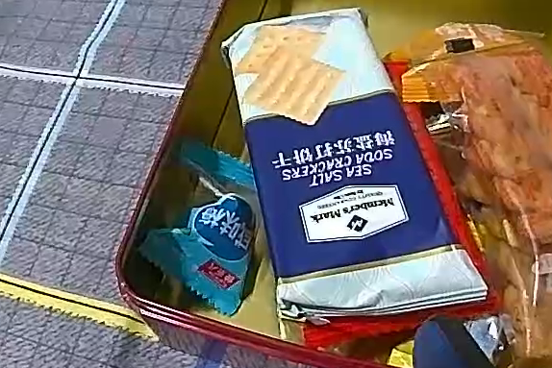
Suppose the blue soda cracker pack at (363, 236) leans over sideways onto the small teal packet at (204, 254). Which side of the blue soda cracker pack should be propped, right or left, camera's view?
Answer: left
From the camera's own point of view, is the blue soda cracker pack toward its left or right?
Answer: right
